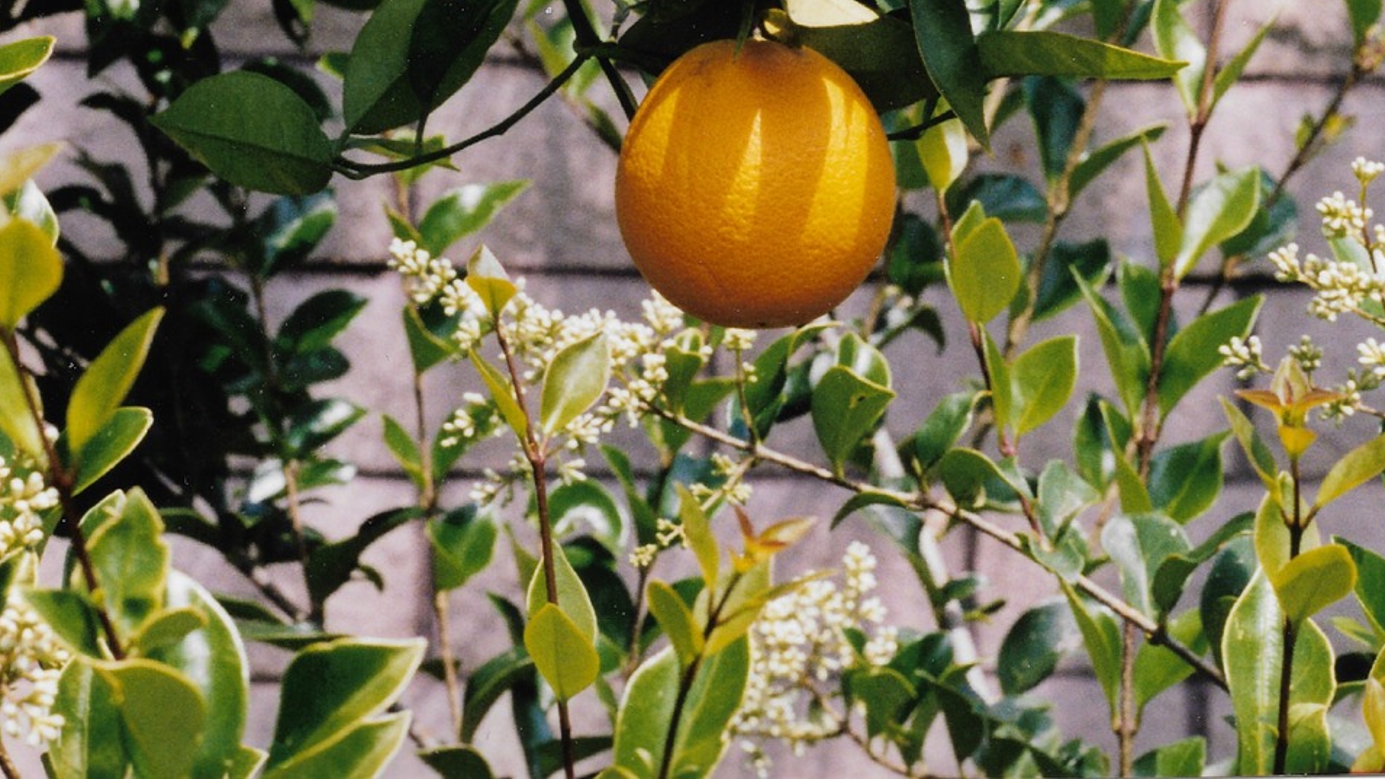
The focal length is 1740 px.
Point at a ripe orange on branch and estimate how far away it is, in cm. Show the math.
Position in the image: (756, 184)
Opposite edges: (744, 44), (763, 327)
Apparent span = sqrt((763 - 744)**2 + (327 - 44)**2) = 284 px
Actual span ~ 8.1 cm
Depth = focal length * actual span / apparent span = 1740 * 8.1 / 284 = 49.6 cm
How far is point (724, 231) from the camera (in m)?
0.496
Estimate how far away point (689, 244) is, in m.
0.503
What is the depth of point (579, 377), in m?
0.511
